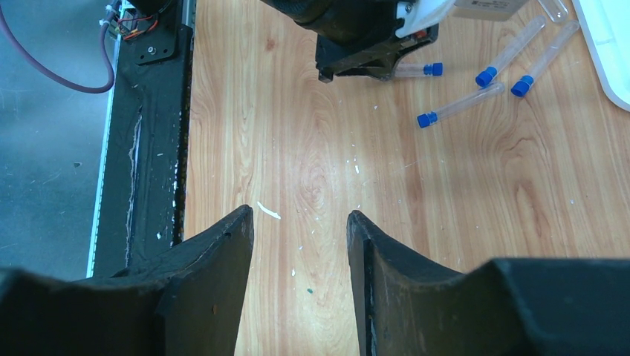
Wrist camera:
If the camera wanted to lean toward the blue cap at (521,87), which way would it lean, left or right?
right
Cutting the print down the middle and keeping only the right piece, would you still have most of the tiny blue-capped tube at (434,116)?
yes
